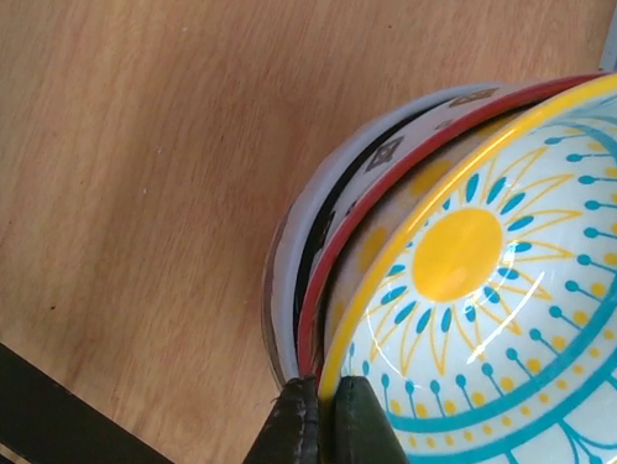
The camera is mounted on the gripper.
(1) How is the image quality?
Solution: Fairly clear but slightly soft
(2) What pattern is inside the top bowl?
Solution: It has a yellow flower-like center with yellow petals, blue teardrop shapes, dots and a teal band on white.
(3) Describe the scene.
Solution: A stack of nested, colorful bowls sits on a wooden surface. The top bowl has a yellow rim and a bright floral pattern, and dark gripper fingers are at its edge. A black strip crosses the lower left corner.
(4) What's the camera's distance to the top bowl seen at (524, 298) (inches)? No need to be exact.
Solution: 6
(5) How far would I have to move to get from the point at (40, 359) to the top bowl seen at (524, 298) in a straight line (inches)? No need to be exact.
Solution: 8
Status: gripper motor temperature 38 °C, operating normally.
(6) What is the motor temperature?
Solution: 38 °C
